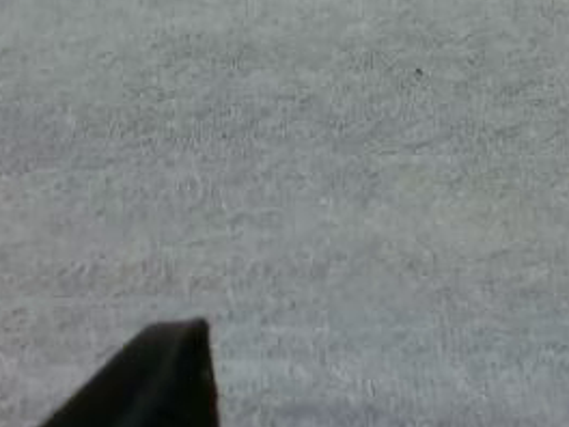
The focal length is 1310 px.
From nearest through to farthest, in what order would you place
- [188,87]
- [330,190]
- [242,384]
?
[242,384]
[330,190]
[188,87]

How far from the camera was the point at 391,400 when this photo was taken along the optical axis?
37.1 cm

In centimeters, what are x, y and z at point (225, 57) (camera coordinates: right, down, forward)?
(-2.1, -5.6, 47.1)

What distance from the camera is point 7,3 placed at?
0.519 m

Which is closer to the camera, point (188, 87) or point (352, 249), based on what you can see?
point (352, 249)

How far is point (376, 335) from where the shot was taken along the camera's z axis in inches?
15.14

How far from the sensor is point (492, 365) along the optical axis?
36.9 centimetres

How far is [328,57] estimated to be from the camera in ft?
1.506

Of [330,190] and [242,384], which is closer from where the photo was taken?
[242,384]

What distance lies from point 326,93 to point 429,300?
9.5cm

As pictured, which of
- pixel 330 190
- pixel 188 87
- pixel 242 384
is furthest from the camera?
pixel 188 87

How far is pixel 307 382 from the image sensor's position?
0.381 metres

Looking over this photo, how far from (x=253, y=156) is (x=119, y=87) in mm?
66

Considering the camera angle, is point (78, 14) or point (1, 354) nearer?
point (1, 354)

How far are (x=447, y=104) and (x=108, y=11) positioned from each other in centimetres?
14.5

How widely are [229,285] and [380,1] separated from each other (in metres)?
0.127

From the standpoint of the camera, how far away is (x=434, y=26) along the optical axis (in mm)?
455

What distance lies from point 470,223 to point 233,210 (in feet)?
0.257

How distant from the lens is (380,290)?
0.394 m

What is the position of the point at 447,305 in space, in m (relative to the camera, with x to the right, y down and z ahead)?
(0.048, 0.027, 0.385)

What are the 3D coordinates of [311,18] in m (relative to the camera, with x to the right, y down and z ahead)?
(0.009, -0.071, 0.474)

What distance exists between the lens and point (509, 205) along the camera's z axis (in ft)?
1.314

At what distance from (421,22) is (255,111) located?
0.219ft
